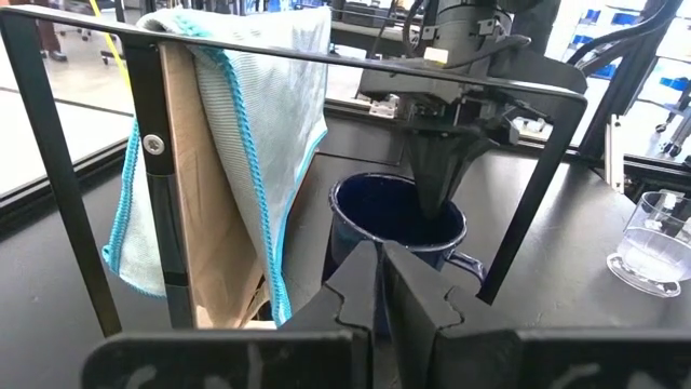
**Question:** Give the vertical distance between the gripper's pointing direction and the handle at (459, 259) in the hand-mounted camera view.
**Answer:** Down by 7.1 centimetres

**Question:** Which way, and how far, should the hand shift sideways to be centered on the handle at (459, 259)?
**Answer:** Right by 6.9 centimetres

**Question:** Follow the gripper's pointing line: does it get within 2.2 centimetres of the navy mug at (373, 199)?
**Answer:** No

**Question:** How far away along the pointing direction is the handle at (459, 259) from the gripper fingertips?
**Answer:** 12.3 centimetres

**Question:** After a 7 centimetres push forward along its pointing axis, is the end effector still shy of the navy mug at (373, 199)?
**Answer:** Yes

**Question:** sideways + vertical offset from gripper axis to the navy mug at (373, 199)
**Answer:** Right by 1.0 centimetres; down by 4.6 centimetres

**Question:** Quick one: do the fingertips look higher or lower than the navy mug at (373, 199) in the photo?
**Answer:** Lower

